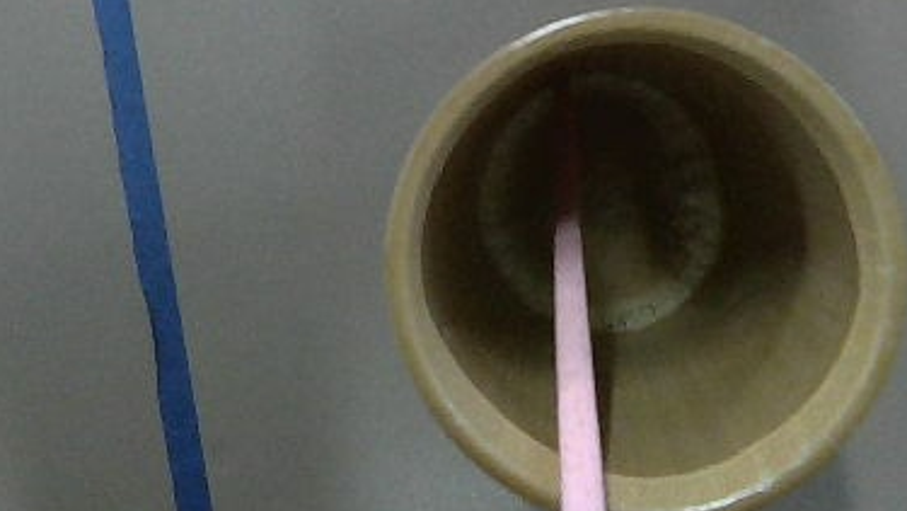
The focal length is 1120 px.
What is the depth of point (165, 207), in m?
0.311
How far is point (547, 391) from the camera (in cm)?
21.9
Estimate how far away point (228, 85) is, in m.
0.310
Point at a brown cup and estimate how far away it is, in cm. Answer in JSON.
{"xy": [741, 211], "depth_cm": 25.5}
